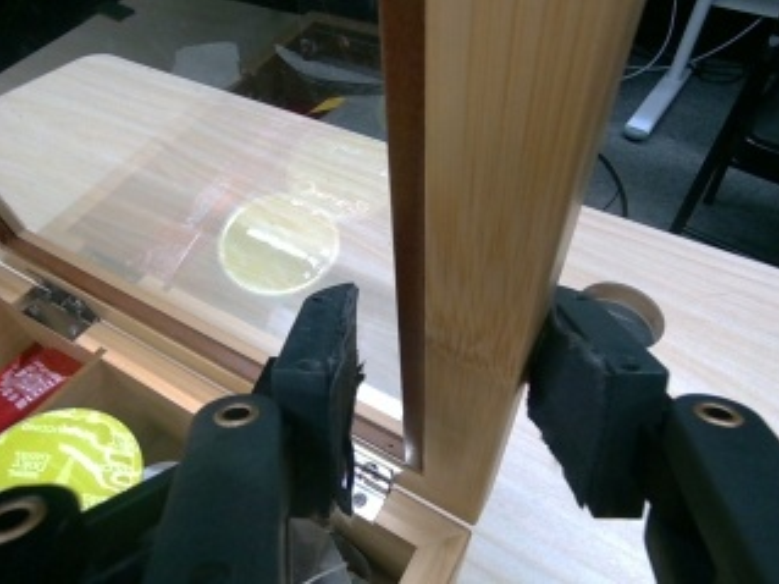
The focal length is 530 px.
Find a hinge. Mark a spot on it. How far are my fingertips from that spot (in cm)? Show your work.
Where the fingertips would meet: at (439, 321), depth ~ 11.2 cm
Hinge: at (54, 309), depth ~ 21.5 cm
Forward = object depth - fingertip depth = 21.5 - 11.2 = 10.3 cm
Right of the fingertips ~ -14.9 cm
Down from the fingertips ~ 0.1 cm
Straight-line distance = sqrt(forward**2 + right**2 + down**2) = sqrt(10.3**2 + (-14.9)**2 + 0.1**2) = 18.1 cm
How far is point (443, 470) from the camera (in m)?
0.14
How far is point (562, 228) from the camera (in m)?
0.07
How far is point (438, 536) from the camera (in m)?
0.16
